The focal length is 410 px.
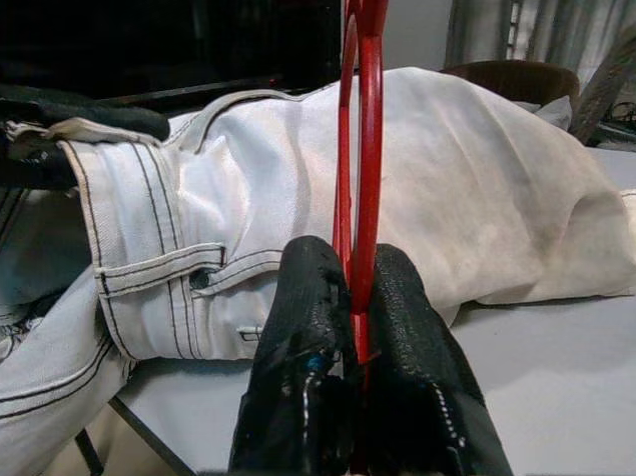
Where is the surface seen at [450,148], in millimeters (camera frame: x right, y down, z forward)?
(78, -53, 238)

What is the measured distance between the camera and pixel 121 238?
0.176 metres

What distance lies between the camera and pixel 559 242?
9.82 inches

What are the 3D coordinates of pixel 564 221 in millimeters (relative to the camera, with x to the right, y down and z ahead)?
(148, -10, 242)

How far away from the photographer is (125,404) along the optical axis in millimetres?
205

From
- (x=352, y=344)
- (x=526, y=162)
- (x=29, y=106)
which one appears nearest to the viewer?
(x=352, y=344)

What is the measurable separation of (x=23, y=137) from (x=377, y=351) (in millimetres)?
182

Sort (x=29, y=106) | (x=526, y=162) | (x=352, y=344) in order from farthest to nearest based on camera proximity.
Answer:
(x=526, y=162), (x=29, y=106), (x=352, y=344)

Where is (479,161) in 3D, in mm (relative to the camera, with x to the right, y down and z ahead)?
(95, -45, 237)

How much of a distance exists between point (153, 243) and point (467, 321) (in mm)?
187

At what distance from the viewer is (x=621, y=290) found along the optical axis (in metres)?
0.272

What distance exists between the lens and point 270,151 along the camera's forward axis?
21.2cm

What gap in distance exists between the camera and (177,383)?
21.6 cm

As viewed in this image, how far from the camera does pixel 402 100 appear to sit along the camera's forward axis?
0.243m

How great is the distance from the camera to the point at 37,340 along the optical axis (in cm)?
17.2

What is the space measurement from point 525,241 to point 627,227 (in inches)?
2.73

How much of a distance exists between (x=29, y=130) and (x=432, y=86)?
210 millimetres

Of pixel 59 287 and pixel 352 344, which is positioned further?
pixel 59 287

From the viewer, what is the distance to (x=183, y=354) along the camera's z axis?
207mm

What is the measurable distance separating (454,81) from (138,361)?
24.9 cm

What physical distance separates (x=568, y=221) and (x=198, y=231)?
219mm

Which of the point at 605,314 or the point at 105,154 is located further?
the point at 605,314
